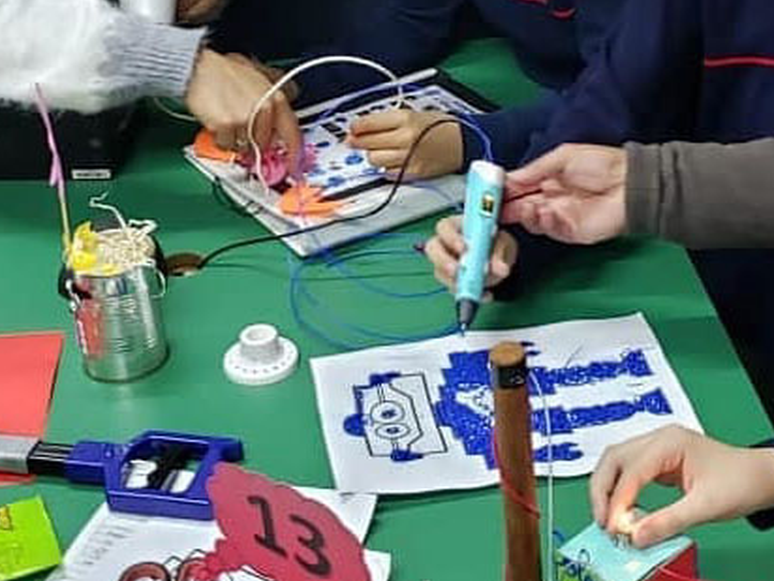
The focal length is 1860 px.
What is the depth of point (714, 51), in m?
1.69
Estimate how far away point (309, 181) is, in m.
1.73
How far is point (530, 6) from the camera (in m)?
1.92
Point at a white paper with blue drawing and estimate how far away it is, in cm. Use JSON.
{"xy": [453, 407], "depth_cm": 139.7}
